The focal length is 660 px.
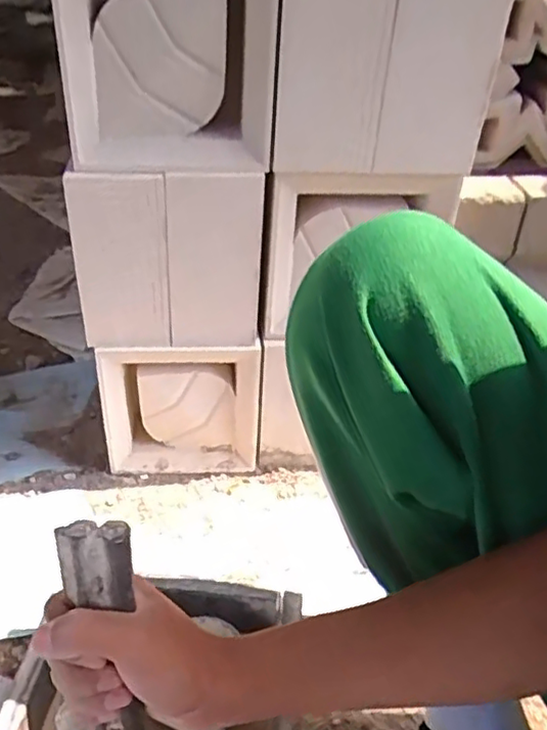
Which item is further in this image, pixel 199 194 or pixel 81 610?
pixel 199 194

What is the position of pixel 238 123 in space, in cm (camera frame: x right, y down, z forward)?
(-3.8, -24.6, 71.9)

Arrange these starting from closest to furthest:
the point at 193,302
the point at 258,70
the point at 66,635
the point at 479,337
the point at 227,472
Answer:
the point at 66,635 < the point at 479,337 < the point at 258,70 < the point at 193,302 < the point at 227,472

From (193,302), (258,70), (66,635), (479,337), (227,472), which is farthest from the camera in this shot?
(227,472)

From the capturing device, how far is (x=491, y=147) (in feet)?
2.88

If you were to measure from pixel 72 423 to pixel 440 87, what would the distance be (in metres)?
0.66

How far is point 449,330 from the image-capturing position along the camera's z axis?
37.1cm

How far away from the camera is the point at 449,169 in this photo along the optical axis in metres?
0.73

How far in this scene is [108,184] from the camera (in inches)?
27.02

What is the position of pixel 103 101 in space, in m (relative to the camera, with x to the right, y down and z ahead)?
(-0.173, -0.262, 0.695)

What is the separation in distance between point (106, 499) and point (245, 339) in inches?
11.16

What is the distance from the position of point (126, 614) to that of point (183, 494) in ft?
1.82

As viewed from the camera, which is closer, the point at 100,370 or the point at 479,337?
the point at 479,337

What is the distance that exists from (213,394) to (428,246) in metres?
0.51

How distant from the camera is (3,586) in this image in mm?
704

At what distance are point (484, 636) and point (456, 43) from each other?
552 mm

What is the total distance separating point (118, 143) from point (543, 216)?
0.50 metres

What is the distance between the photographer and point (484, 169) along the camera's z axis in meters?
0.89

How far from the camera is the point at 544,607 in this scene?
0.34 m

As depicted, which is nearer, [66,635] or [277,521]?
[66,635]

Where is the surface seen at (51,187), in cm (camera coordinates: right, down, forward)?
(-62.0, -48.6, 187.2)

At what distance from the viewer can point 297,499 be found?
882 millimetres

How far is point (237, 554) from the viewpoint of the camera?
0.80m
